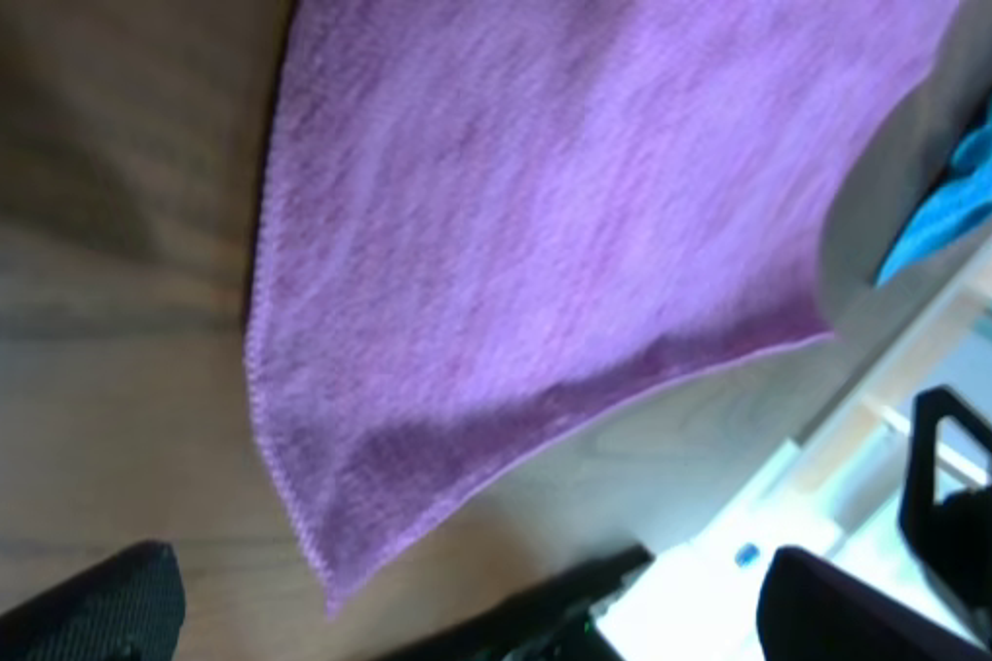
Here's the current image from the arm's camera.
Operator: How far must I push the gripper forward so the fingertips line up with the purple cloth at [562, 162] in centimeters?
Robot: 10.0 cm in the pointing direction.
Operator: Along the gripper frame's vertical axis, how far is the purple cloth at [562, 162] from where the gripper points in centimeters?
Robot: Offset is 4.4 cm up.
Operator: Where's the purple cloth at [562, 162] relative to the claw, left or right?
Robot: From what I can see, right.
